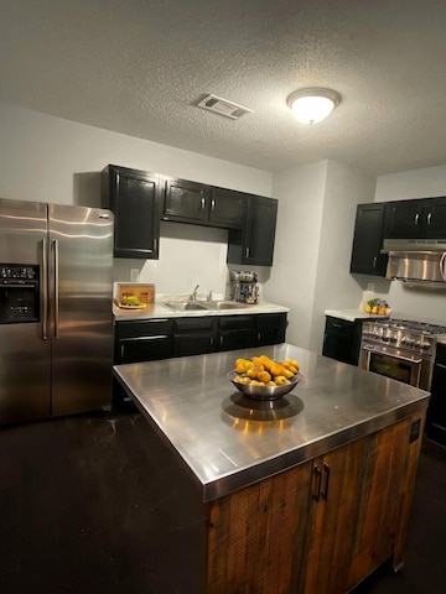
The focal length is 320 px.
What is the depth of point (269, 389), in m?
1.311
